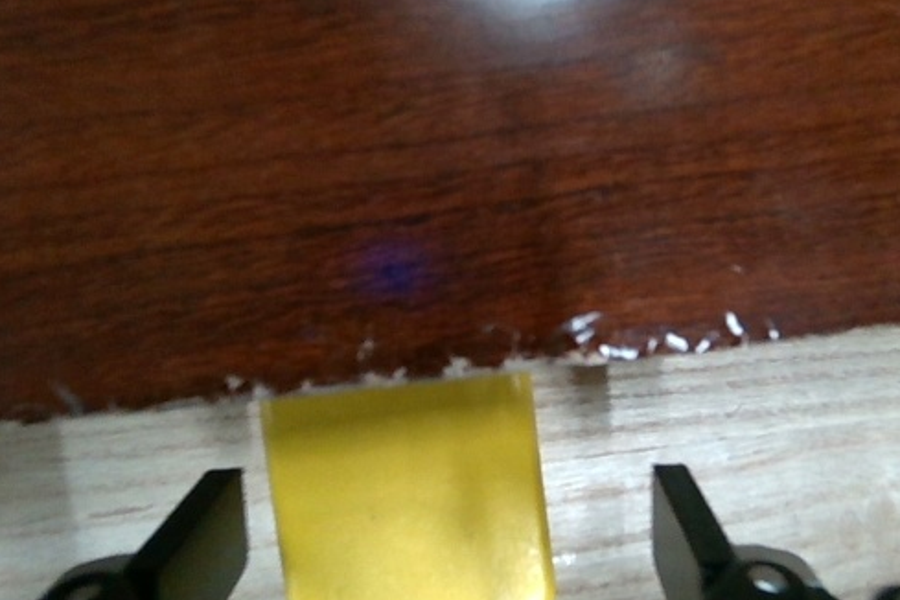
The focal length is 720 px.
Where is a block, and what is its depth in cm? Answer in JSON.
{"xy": [409, 507], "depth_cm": 12.9}
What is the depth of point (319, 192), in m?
0.090
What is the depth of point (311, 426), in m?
0.128
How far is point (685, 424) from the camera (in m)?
0.183
